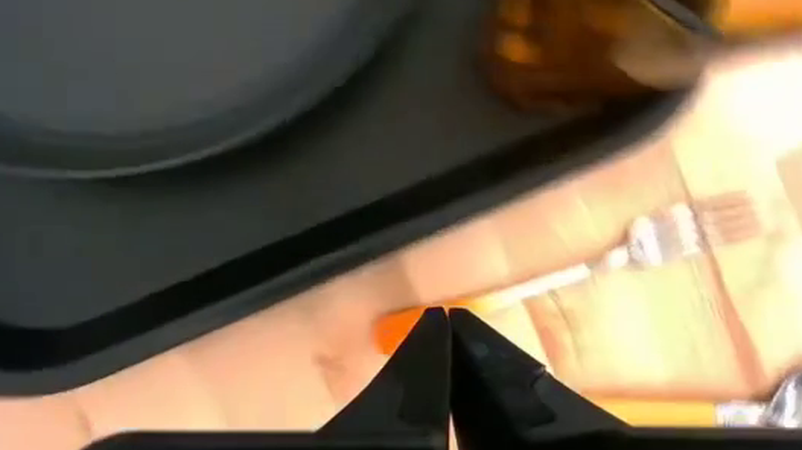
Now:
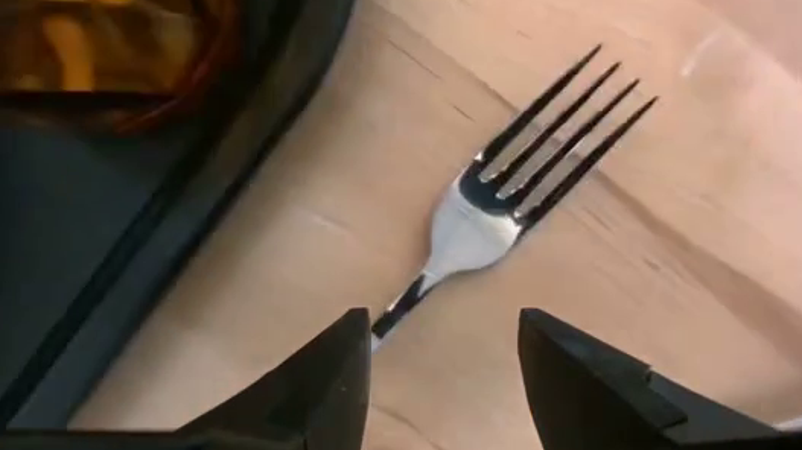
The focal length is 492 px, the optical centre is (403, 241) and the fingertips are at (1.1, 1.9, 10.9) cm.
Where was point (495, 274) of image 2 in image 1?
[645, 273]
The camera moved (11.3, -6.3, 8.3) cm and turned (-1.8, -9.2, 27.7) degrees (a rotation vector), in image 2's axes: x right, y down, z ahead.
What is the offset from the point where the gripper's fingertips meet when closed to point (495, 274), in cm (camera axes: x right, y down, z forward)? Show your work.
Same point in image 1: (645, 273)
Lens distortion: small
With the camera's turn undone = (645, 273) rotated by (1.8, 9.2, -27.7) degrees = (732, 113)
Parallax in x = 732 - 495 = 237 px
Pixels from centre = 732 - 403 = 329 px
Depth = (focal length · move right - pixels from centre · move ahead) / parallax = (492 · 11.3 - 329 · 8.3) / 237 = (5559.6 - 2730.7) / 237 = 2828.9 / 237 = 11.9 cm
Right of the camera = (x - centre x) · depth / focal length = (495 - 403) · 11.9 / 492 = 2.2 cm
Down from the camera = (y - centre y) · depth / focal length = (274 - 241) · 11.9 / 492 = 0.8 cm
Offset = (right, down, depth) - fingertips = (2.2, 0.8, 11.9) - (1.1, 1.9, 10.9) = (1.1, -1.1, 1.0) cm
If I closed now, would that point be between the fingertips? maybe
